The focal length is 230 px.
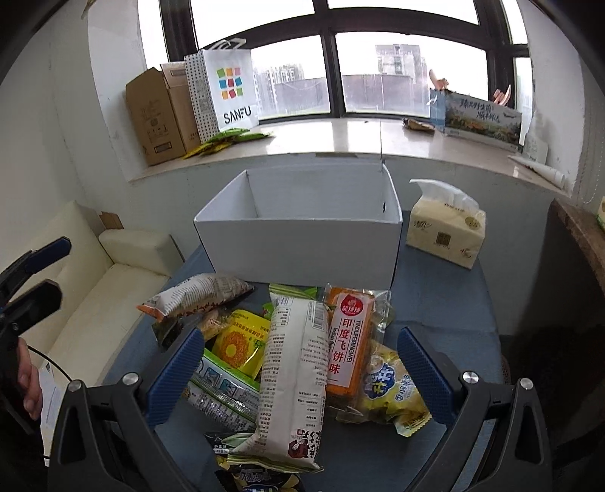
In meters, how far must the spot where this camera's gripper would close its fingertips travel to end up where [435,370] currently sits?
0.078

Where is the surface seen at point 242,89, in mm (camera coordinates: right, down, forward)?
(-237, -738, 776)

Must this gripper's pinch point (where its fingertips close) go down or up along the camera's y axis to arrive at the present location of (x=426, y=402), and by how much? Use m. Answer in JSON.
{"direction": "down", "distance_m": 0.020}

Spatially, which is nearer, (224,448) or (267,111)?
(224,448)

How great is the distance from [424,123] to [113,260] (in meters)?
1.686

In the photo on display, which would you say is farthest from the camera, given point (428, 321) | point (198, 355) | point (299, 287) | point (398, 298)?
point (299, 287)

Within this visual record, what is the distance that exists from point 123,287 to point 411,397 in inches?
44.00

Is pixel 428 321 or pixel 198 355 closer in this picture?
pixel 198 355

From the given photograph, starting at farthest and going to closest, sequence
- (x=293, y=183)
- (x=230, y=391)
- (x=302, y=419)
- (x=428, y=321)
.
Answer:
(x=293, y=183)
(x=428, y=321)
(x=230, y=391)
(x=302, y=419)

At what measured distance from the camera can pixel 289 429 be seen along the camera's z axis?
146 millimetres

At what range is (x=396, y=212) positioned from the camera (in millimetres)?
272

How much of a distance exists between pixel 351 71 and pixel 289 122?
1.183ft

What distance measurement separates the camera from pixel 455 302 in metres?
0.284

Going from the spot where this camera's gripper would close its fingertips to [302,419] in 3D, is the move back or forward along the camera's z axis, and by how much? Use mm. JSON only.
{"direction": "forward", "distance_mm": 26}

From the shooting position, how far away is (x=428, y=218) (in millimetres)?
328

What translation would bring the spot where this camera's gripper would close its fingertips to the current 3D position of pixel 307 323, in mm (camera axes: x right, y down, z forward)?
(8, 21, 83)

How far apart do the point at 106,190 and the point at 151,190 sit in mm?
411

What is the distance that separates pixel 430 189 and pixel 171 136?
33.14 inches

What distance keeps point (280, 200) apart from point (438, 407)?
47.4cm

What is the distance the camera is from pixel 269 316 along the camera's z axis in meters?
0.291

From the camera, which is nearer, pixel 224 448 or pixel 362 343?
pixel 224 448

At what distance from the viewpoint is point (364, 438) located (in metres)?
0.185

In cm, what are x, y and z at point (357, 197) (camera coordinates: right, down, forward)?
(11.9, -12.7, 44.1)

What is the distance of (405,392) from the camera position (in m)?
0.174

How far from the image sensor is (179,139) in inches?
26.87

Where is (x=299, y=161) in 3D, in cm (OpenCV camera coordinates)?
(0.2, -22.3, 48.4)

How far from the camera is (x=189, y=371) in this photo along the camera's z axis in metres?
0.088
